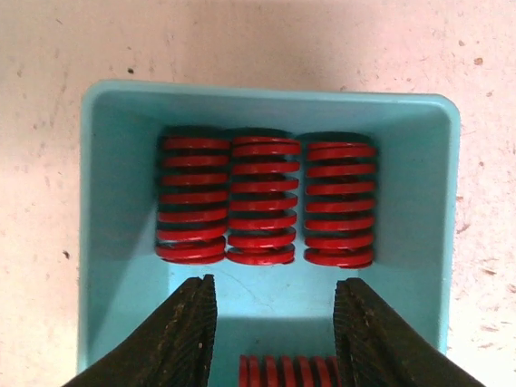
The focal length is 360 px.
The large red coil spring at pixel <193, 178>, relative to the gripper: left side or right side?
Answer: Left
In the approach direction, what's the distance between the fingertips and the light blue bin at pixel <276, 309>?
Answer: 53 mm
Distance from the jaw tips to the large red coil spring at pixel <193, 178> along the approach axis?
Answer: 52 mm
